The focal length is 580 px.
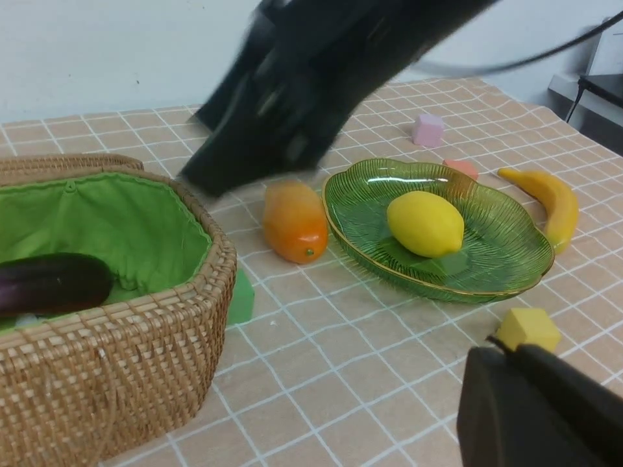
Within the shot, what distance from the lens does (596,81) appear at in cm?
139.1

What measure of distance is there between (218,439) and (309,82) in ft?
0.901

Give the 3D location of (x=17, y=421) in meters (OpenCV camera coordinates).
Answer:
(-0.162, 0.103, 0.315)

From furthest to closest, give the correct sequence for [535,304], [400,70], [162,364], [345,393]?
[535,304] → [345,393] → [162,364] → [400,70]

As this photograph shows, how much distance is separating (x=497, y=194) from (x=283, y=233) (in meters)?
0.291

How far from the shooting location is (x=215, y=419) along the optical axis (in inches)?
17.28

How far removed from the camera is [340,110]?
0.289 metres

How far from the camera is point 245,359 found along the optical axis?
49.4cm

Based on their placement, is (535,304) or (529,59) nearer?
(535,304)

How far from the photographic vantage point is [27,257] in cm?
42.6

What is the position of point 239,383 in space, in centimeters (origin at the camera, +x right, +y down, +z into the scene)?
(-5.8, 12.2, 47.3)

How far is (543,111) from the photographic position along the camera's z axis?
1.151m

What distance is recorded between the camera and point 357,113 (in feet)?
3.199

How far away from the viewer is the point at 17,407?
1.016ft

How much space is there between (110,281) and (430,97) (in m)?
0.794

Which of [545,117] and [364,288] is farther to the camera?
[545,117]

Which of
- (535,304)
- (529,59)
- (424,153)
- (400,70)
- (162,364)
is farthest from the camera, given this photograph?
(529,59)

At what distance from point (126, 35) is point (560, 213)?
599 millimetres

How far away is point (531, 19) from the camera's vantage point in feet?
4.134

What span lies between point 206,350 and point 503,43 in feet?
3.588

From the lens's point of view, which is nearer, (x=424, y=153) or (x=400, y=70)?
(x=400, y=70)

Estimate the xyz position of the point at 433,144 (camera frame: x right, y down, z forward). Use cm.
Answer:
(19.1, -14.0, 93.3)

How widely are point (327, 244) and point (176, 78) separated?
1.235 feet
